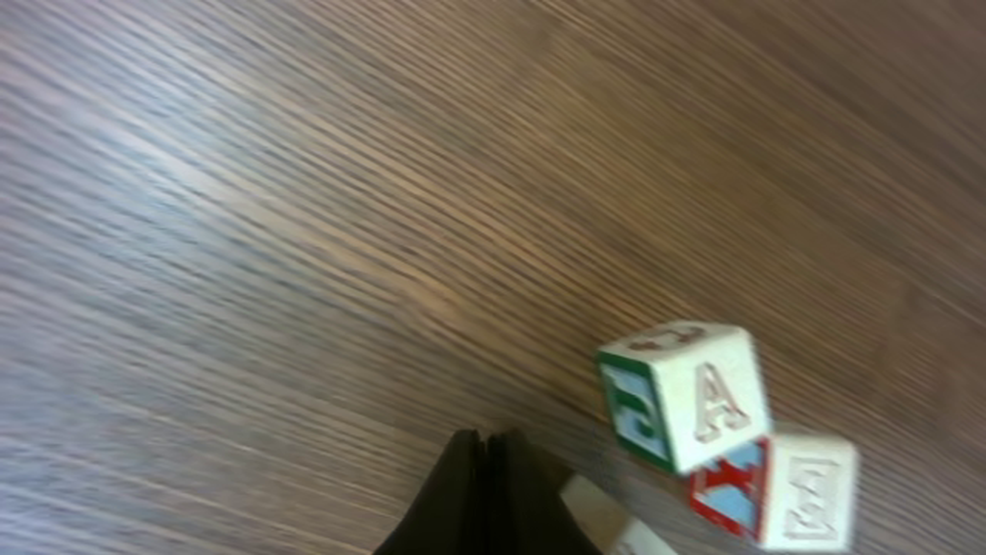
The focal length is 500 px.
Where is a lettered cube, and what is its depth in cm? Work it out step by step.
Pixel: (686, 400)
Opposite edges: (611, 414), (760, 377)
Apparent size = √((760 - 611)² + (414 - 377)²) = 154 px
Physical size ≈ 4.1 cm
Distance = focal length × physical size / apparent size = 500 × 4.1 / 154 = 13.3 cm
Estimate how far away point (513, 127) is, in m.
0.144
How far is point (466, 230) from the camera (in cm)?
13.9
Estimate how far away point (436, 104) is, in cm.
13.8
